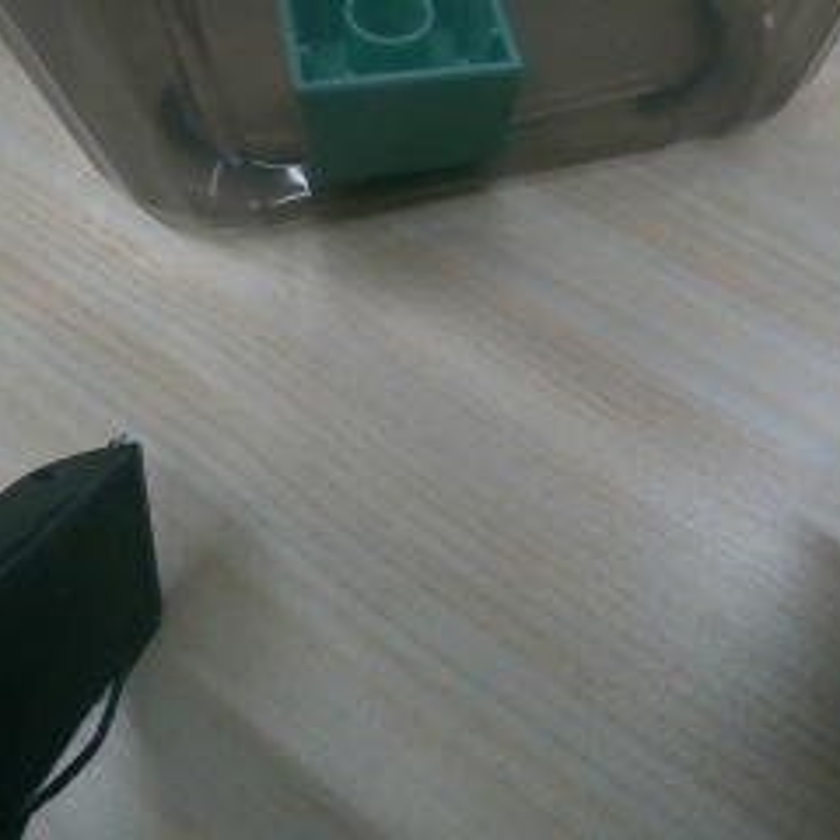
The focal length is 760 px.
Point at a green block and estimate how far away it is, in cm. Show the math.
Location: (400, 82)
Edge pixels: (295, 92), (516, 92)
Size in the image = 516 - 295 = 221 px
Real size ~ 3.1 cm
Depth = focal length * real size / size in the image = 760 * 3.1 / 221 = 10.7 cm
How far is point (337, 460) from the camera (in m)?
0.106
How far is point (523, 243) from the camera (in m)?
0.124
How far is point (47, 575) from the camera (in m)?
0.065
